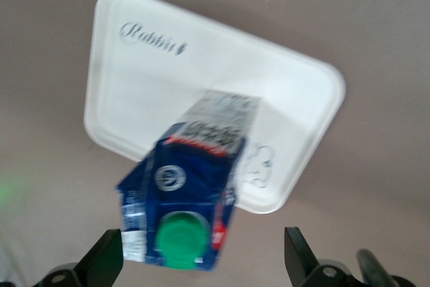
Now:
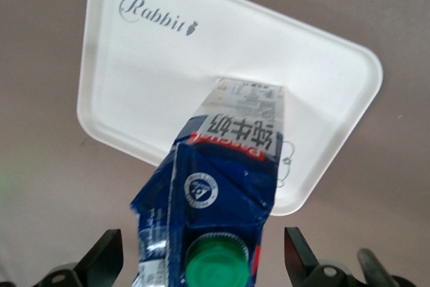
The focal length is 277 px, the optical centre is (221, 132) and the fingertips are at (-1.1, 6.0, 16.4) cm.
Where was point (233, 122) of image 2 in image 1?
[206, 127]
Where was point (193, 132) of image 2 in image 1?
[170, 135]
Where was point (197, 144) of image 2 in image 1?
[170, 144]
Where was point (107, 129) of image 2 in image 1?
[111, 136]
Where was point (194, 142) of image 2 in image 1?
[168, 143]
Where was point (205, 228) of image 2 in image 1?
[172, 207]
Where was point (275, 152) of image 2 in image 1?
[236, 151]
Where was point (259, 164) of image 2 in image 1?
[217, 159]
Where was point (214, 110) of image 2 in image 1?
[194, 118]
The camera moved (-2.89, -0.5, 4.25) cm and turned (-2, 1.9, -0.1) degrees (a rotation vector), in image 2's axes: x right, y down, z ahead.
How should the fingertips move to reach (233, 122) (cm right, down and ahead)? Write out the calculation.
Match in image 1: (206, 127)
Lens distortion: small
Corrected for the turn = (206, 127) rotated by (2, -1.9, 0.1) degrees = (197, 117)
Disparity in x = 197 − 233 = -36 px
Pixels from centre = 197 − 221 = -24 px
Depth = (focal length × move right − pixels from centre × move ahead) / disparity = (277 × (-2.89) − (-24) × 4.25) / (-36) = (-800.53 − (-102)) / (-36) = -698.53 / (-36) = 19.4 cm
Right of the camera = (x − centre x) × depth / focal length = (233 − 221) × 19.4 / 277 = 0.8 cm
Down from the camera = (y − centre y) × depth / focal length = (122 − 132) × 19.4 / 277 = -0.7 cm
From the fingertips = (right, down, depth) − fingertips = (0.8, -0.7, 19.4) − (-1.1, 6.0, 16.4) = (1.9, -6.7, 3.0) cm
Would the fingertips close on that exact spot? no
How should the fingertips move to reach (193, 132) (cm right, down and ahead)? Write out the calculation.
Match in image 1: (170, 135)
Lens distortion: small
Corrected for the turn = (170, 135) rotated by (2, -1.9, 0.1) degrees = (160, 125)
Disparity in x = 160 − 193 = -33 px
Pixels from centre = 160 − 221 = -61 px
Depth = (focal length × move right − pixels from centre × move ahead) / disparity = (277 × (-2.89) − (-61) × 4.25) / (-33) = (-800.53 − (-259.25)) / (-33) = -541.28 / (-33) = 16.4 cm
Right of the camera = (x − centre x) × depth / focal length = (193 − 221) × 16.4 / 277 = -1.7 cm
Down from the camera = (y − centre y) × depth / focal length = (132 − 132) × 16.4 / 277 = 0.0 cm
From the fingertips = (right, down, depth) − fingertips = (-1.7, 0.0, 16.4) − (-1.1, 6.0, 16.4) = (-0.6, -6.0, 0.0) cm
Would the fingertips close on that exact spot? no
